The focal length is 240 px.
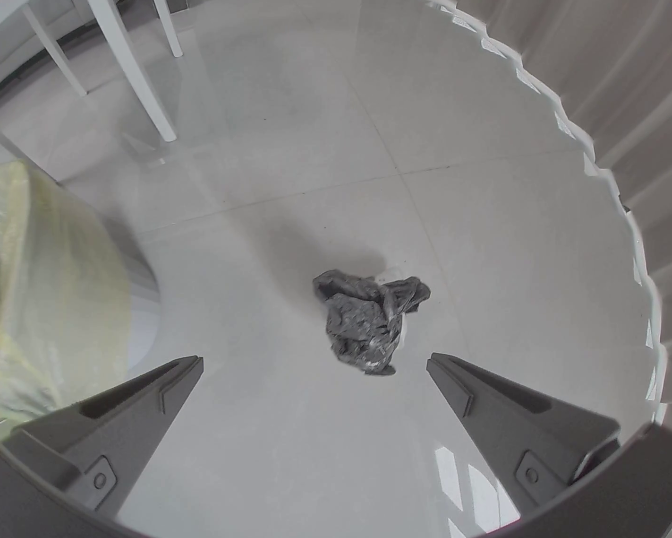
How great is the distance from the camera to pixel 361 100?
45.5 centimetres

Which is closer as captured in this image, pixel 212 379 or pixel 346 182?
pixel 212 379

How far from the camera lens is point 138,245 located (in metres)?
0.33

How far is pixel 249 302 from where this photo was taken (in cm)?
33.1

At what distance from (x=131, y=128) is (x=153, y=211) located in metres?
0.26

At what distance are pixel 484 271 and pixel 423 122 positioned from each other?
0.33 metres

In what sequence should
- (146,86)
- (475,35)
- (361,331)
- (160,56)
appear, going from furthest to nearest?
(475,35) → (160,56) → (146,86) → (361,331)

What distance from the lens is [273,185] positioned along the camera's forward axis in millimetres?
379

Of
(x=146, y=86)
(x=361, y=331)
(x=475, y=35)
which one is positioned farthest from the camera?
(x=475, y=35)

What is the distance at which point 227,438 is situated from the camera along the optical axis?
282 millimetres

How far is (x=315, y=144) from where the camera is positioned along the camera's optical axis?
0.41 m

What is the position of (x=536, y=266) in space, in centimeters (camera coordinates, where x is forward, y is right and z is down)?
(40.2, 38.4, 0.5)

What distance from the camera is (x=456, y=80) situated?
523 millimetres

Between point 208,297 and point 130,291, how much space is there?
0.362 ft

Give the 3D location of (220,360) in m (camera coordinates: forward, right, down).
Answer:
(0.307, -0.155, 0.128)

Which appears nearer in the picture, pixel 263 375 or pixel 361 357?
pixel 361 357

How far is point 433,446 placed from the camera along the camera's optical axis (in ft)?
1.02

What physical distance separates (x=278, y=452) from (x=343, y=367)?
14.6 cm

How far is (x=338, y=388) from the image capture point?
31.9 centimetres

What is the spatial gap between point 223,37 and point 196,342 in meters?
0.83

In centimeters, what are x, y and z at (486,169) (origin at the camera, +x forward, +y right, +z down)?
(44.4, 31.8, -19.7)

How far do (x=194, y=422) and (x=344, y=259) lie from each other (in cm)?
31.7
